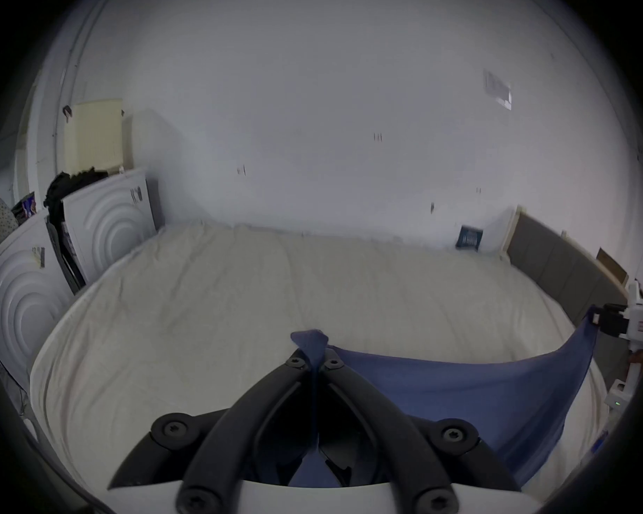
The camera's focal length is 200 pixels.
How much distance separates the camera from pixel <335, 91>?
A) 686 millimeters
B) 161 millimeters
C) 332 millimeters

A)

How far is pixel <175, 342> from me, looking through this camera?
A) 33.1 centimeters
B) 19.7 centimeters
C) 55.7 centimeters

A)

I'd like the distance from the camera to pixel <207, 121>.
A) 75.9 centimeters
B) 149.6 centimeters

A)

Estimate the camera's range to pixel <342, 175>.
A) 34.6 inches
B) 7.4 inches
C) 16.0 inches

A)

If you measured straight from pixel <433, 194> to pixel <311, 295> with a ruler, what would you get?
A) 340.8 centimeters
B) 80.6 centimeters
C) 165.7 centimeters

B)

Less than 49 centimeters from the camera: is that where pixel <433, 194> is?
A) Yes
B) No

B)

